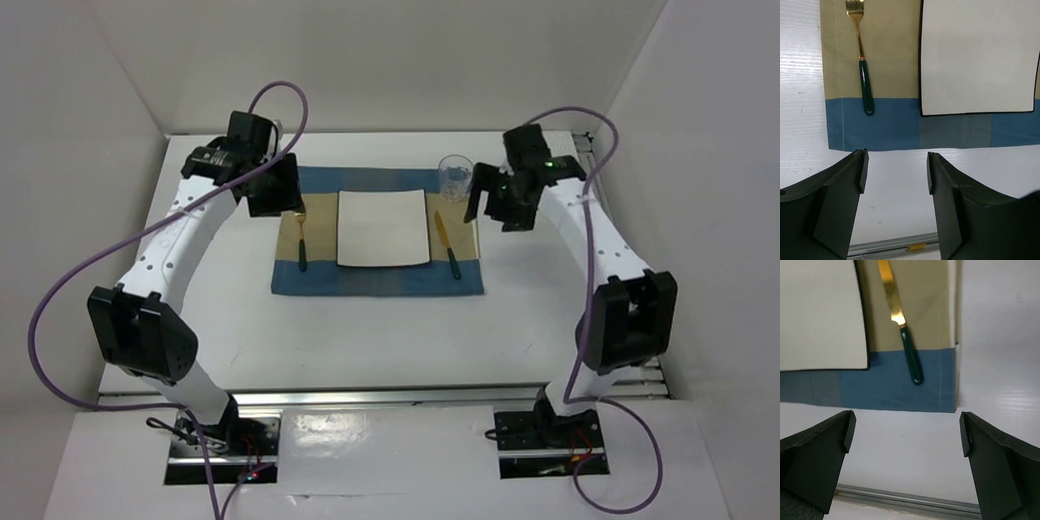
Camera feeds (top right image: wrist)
Relative to the gripper, the fork @ (x=861, y=59) is on the left.
Ignoring sideways offset, the fork @ (x=861, y=59) is ahead of the fingertips along the approach axis by 19.5 cm.
